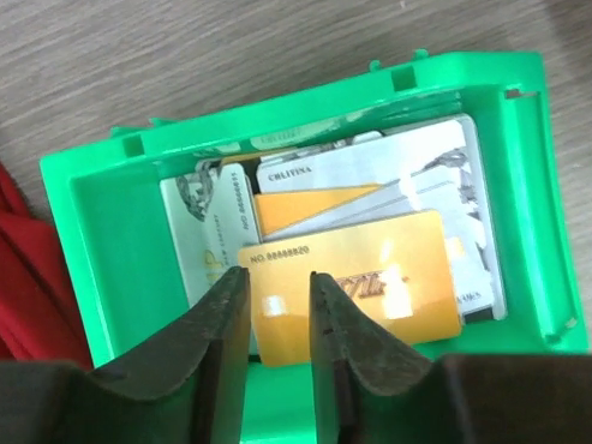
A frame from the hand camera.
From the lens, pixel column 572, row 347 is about 18.7 cm away.
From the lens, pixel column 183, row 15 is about 23.8 cm away.
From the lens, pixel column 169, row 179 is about 22.8 cm away.
